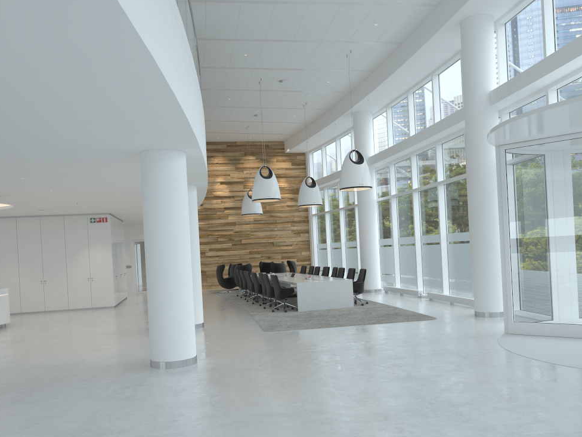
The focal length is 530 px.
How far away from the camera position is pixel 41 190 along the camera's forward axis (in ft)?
36.4

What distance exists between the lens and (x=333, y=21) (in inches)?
485

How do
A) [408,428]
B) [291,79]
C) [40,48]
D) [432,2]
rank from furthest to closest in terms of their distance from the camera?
[291,79], [432,2], [408,428], [40,48]

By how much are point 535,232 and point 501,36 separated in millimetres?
4961

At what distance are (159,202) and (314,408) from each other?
378cm

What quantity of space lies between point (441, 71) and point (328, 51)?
302 cm

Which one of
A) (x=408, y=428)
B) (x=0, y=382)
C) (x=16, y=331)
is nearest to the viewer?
(x=408, y=428)

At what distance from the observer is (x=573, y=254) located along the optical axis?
26.6 ft

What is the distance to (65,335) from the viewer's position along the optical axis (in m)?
11.3

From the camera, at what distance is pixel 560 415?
4554mm

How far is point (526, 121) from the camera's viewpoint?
7.13 metres

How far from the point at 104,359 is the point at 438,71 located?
1094 cm

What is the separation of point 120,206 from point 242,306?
4.61m

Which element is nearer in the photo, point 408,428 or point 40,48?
point 40,48

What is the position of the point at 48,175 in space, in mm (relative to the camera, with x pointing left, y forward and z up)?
(4247, 9342, 742)

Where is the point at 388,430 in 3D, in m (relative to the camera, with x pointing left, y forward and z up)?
(-0.83, 4.42, -1.81)

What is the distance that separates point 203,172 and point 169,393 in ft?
15.8

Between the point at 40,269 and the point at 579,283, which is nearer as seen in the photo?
the point at 579,283

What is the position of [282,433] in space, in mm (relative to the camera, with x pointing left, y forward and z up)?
(75, 4481, -1859)

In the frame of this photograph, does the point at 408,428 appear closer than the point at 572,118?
Yes

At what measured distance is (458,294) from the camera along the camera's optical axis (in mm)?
13641

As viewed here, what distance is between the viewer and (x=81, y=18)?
3.41m

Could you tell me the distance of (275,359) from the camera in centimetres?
759
